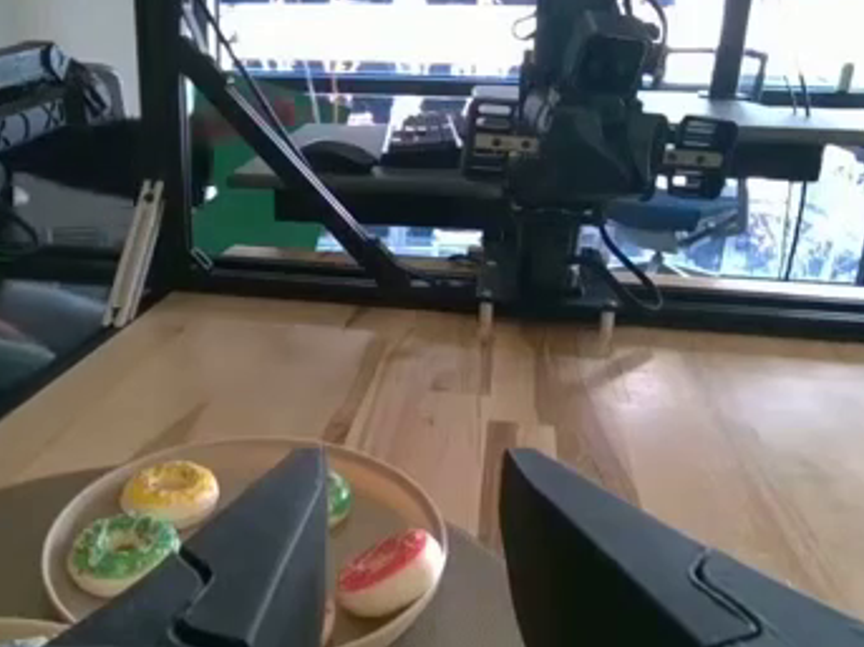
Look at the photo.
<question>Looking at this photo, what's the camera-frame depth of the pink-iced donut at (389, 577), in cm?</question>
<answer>Estimated at 34.1 cm.</answer>
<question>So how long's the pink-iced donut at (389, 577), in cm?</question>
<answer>It's about 4.8 cm long.</answer>
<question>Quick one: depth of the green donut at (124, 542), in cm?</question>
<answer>Close to 37.4 cm.</answer>
